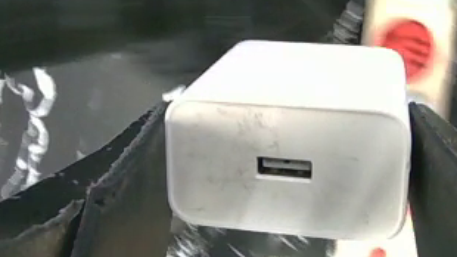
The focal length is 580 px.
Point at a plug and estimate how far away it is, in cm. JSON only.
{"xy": [289, 133], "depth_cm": 11.8}
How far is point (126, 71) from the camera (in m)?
0.438
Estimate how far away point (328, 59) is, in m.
0.155
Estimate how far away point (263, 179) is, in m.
0.121
